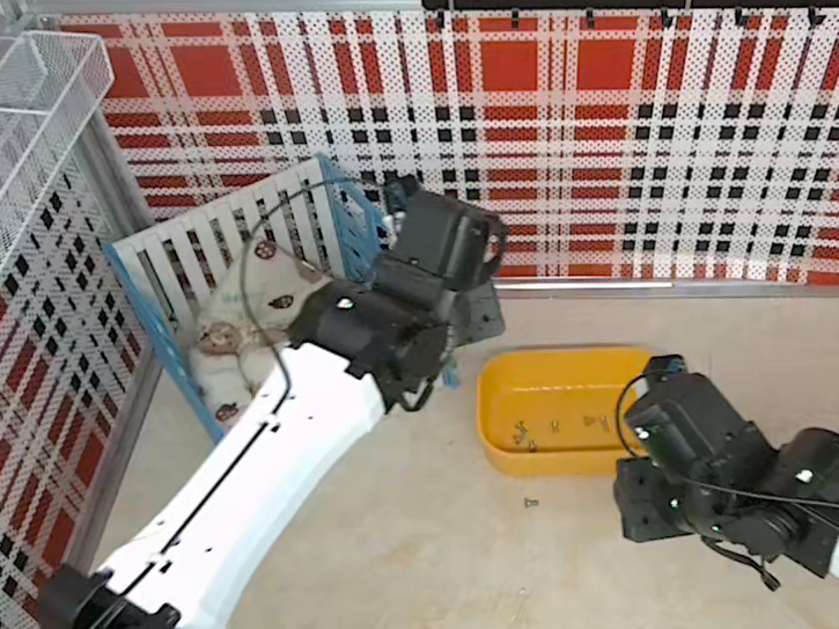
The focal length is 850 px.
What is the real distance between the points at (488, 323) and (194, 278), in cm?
55.0
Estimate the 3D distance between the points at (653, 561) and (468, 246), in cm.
51.3
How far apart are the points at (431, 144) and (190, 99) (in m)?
0.299
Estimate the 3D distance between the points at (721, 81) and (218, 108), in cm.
62.4
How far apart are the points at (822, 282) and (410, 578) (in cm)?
74.9
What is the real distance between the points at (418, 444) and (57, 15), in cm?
62.8
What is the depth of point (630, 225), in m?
1.232
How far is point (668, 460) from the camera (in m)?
0.588
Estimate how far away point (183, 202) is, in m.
1.175
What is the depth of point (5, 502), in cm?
90.9
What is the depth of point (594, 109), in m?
1.067
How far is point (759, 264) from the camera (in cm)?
127.9
